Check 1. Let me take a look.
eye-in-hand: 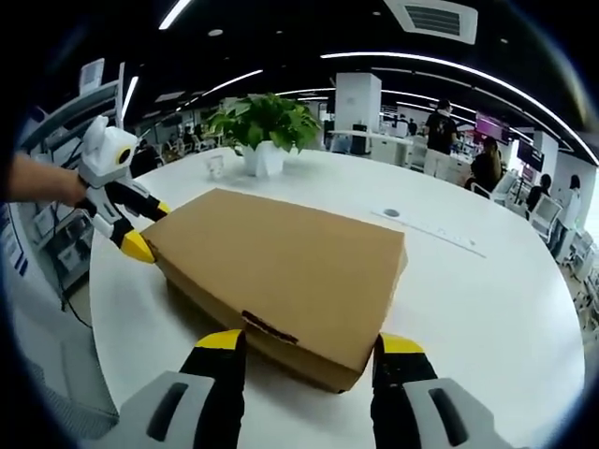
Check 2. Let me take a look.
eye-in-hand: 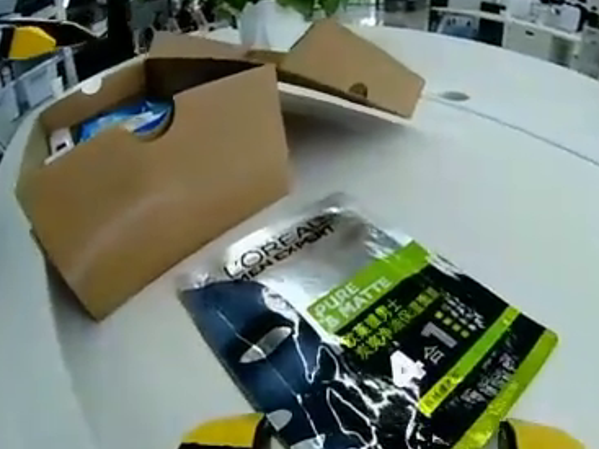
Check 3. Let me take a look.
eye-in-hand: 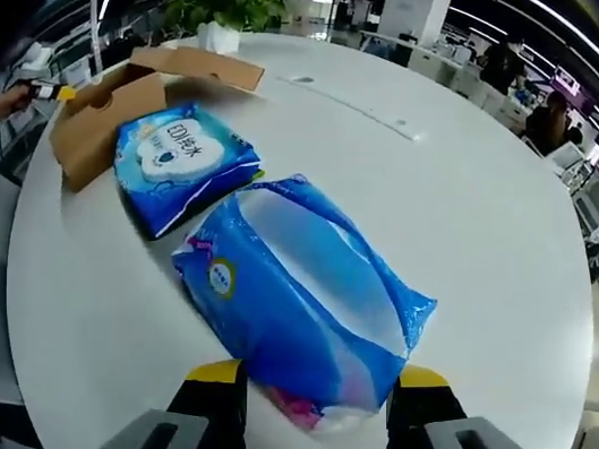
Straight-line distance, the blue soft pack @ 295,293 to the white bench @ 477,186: 0.30 m.
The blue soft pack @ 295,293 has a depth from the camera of 0.09 m.
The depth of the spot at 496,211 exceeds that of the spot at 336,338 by 0.15 m.
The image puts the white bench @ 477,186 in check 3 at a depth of 0.26 m.
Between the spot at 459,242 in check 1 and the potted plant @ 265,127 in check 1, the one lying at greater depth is the potted plant @ 265,127 in check 1.
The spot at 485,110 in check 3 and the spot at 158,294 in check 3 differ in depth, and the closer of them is the spot at 158,294 in check 3.
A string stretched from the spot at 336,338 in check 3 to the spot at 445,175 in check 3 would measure 0.27 m.
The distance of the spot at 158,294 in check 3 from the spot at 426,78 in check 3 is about 0.97 m.
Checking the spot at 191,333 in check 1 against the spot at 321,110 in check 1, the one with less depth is the spot at 191,333 in check 1.
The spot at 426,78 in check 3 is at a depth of 0.67 m.
